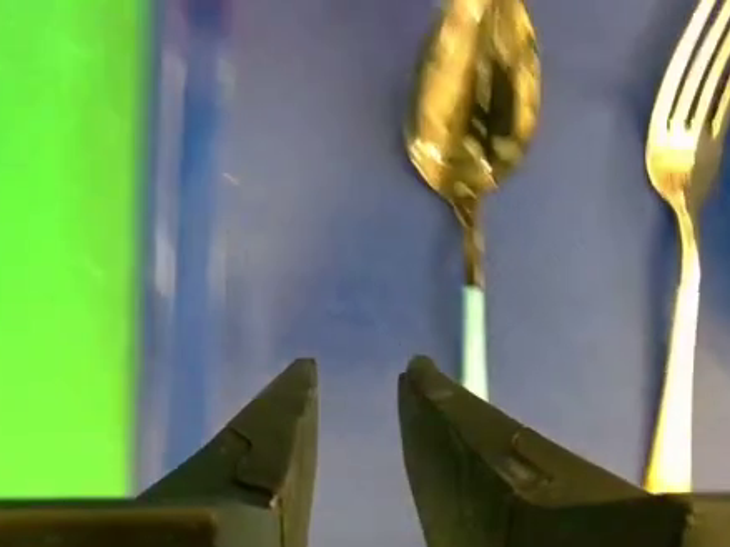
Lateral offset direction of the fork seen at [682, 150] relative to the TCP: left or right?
Right
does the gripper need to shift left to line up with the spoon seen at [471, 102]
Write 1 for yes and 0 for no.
0
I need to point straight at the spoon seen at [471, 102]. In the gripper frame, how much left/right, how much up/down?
Right 0.037 m, up 0.054 m
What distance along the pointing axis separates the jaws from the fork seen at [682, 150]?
0.084 m
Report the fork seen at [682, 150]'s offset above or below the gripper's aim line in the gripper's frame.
Up 0.040 m
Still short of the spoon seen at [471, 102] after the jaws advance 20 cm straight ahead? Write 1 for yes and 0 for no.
0
